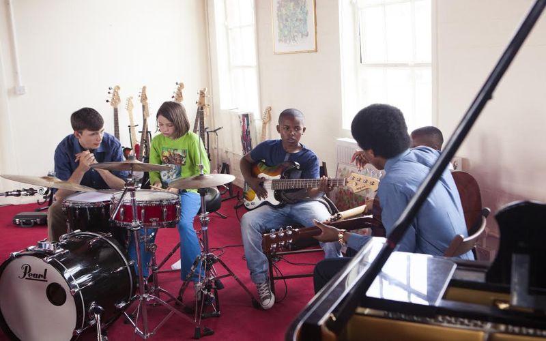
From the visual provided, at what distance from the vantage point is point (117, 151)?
3.99 metres

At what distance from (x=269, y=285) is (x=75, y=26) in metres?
4.50

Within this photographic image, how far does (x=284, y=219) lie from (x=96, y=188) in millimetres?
1363

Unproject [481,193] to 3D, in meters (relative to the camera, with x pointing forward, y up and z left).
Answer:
(3.41, -0.14, -1.26)

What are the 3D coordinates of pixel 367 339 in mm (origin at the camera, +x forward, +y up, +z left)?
(1557, -467, -260)

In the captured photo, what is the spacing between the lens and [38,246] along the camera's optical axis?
3.02 meters

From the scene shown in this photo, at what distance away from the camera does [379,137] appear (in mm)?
2391

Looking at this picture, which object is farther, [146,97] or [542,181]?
[146,97]

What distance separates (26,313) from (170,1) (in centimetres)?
490

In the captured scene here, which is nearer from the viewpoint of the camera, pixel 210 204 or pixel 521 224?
pixel 521 224

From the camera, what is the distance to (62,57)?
6.55 meters

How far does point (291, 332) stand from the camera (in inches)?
55.1

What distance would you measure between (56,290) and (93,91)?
13.8ft

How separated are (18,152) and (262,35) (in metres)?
3.08

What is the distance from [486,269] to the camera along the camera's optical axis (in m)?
1.75

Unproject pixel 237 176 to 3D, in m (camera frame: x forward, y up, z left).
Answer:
(6.79, -0.08, 0.42)

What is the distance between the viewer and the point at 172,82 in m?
7.16

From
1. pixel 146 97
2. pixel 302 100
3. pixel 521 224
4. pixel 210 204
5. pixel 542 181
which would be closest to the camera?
pixel 521 224

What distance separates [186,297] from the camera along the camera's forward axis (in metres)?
3.74

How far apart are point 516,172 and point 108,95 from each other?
5.05 m

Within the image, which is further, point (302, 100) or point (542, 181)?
point (302, 100)

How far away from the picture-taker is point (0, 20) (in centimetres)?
622

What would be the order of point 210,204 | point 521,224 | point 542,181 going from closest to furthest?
point 521,224 → point 542,181 → point 210,204
